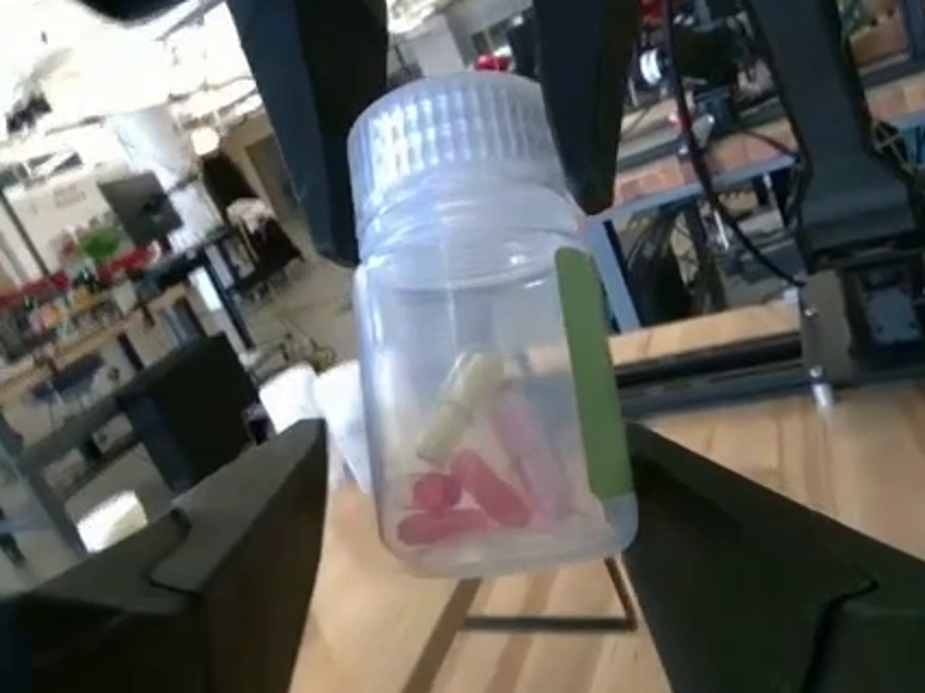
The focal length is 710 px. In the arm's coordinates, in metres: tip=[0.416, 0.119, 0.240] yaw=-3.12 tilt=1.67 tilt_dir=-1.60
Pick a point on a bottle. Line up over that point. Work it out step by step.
Bottle: at (487, 374)
Going straight down, the gripper lands at: (482, 456)
Offset right in the picture ≈ 0.006 m
Offset up in the picture ≈ -0.016 m (as if seen from straight overhead; perspective puts the point's pixel above the landing spot)
Picture right, in the arm's axes = (cos(yaw), sin(yaw)) = (cos(-3.12), sin(-3.12)) = (-1.000, -0.022)
Picture up, in the arm's axes = (-sin(yaw), cos(yaw)) = (0.022, -1.000)
Move = offset right * picture right + offset up * picture up = 0.006 * (-1.000, -0.022) + (-0.016) * (0.022, -1.000) = (-0.006, 0.016) m
Target = tip + move = (0.416, 0.119) + (-0.006, 0.016) = (0.410, 0.135) m
Distance to move = sqrt((-0.006)^2 + 0.016^2) = 0.017 m
Lined up already (within 0.02 m)? 0.017 < 0.02, so yes
